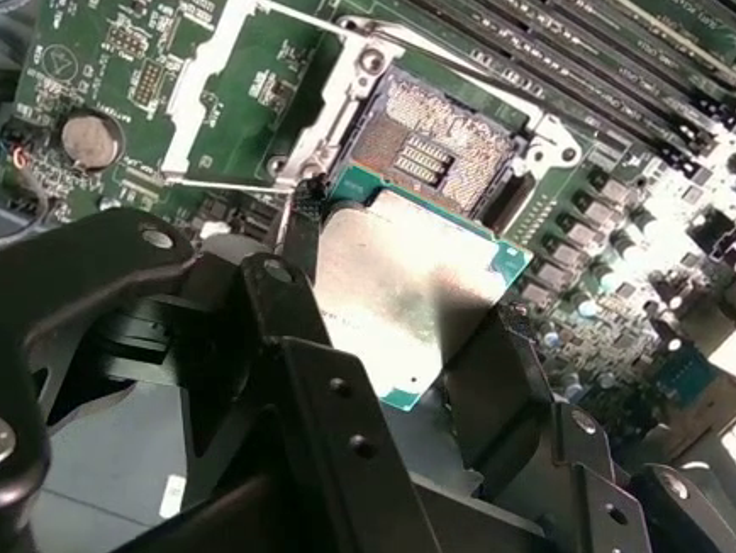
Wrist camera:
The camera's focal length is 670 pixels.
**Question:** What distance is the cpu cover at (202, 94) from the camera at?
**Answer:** The cpu cover at (202, 94) appears at a camera distance of 244 mm.

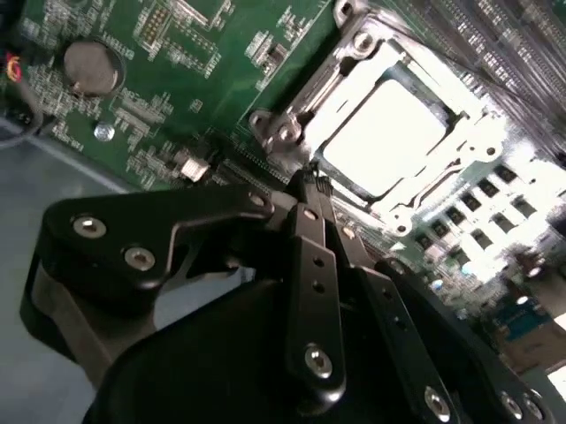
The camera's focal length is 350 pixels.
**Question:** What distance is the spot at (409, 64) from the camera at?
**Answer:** The spot at (409, 64) appears at a camera distance of 140 mm.

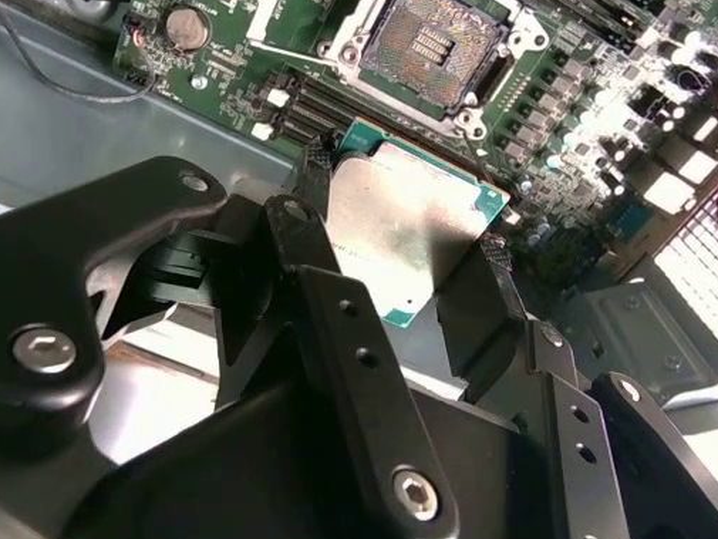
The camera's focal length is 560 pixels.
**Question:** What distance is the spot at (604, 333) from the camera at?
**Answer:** The spot at (604, 333) appears at a camera distance of 291 mm.

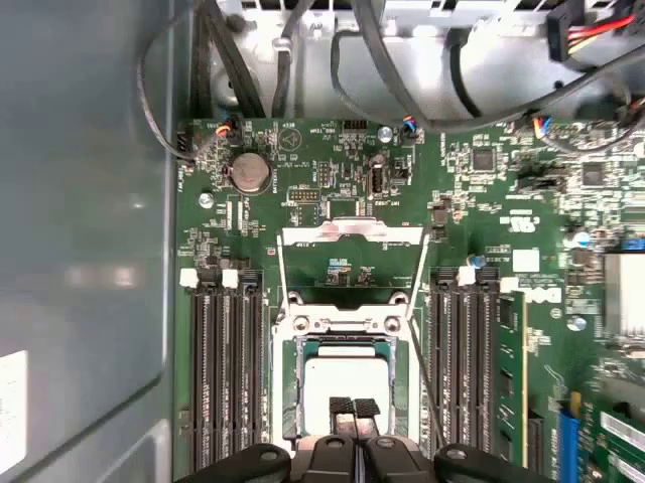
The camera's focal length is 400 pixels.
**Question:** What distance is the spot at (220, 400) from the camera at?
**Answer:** The spot at (220, 400) appears at a camera distance of 206 mm.

